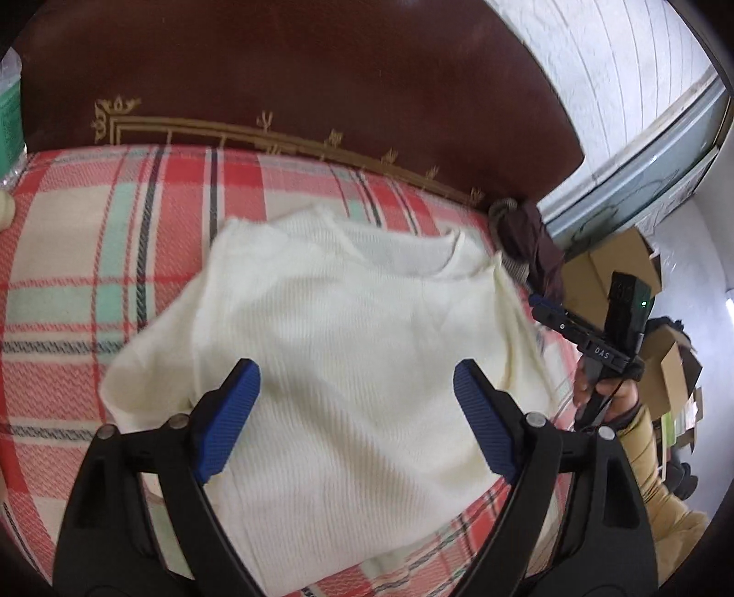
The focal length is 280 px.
### The dark brown headboard seen at [321, 78] or the spot at pixel [497, 280]: which one is farther away from the camera? Answer in a sentence.
Of the dark brown headboard seen at [321, 78] and the spot at pixel [497, 280], the more distant from the viewpoint is the spot at pixel [497, 280].

### Compute the depth of the spot at pixel [322, 297] in camera coordinates. Answer in a sentence.
The spot at pixel [322, 297] is at a depth of 20.0 cm.

### Measure the straight-line distance from the dark brown headboard seen at [321, 78] to the spot at pixel [515, 277]. Answer in a sentence.
The direct distance between the dark brown headboard seen at [321, 78] and the spot at pixel [515, 277] works out to 37.6 cm.

### what's the gap in depth from the spot at pixel [196, 77] to the spot at pixel [181, 135]
Answer in a sentence.
The camera's distance to the spot at pixel [181, 135] is greater than its distance to the spot at pixel [196, 77] by 4.2 cm.

### Calculate the distance from the spot at pixel [196, 77] to the spot at pixel [322, 297]. Answer in a sentence.
A string stretched from the spot at pixel [196, 77] to the spot at pixel [322, 297] would measure 20.5 cm.

### Roughly how far is the spot at pixel [386, 402] from the spot at pixel [181, 135] in the actual scene? Answer in a sentence.
The direct distance between the spot at pixel [386, 402] and the spot at pixel [181, 135] works out to 27.7 cm.

### Which of the spot at pixel [515, 277] or the spot at pixel [386, 402] is the shorter distance from the camera? Answer in a sentence.
Comparing how far the spot at pixel [515, 277] and the spot at pixel [386, 402] are from the camera, the nearer is the spot at pixel [386, 402].

### How far is the spot at pixel [463, 288] from the spot at pixel [497, 280]? Answer in a sentence.
The straight-line distance between the spot at pixel [463, 288] and the spot at pixel [497, 280] is 8.5 cm.

